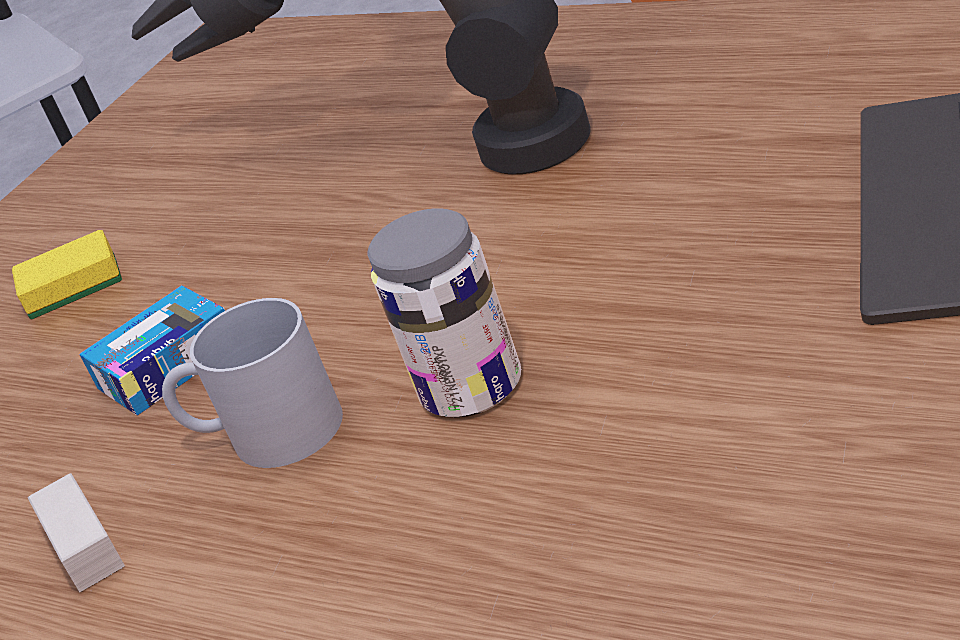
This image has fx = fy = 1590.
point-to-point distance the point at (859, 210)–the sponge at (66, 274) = 0.7 metres
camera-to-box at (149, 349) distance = 1.3 metres
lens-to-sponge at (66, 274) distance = 1.5 metres
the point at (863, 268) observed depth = 1.2 metres
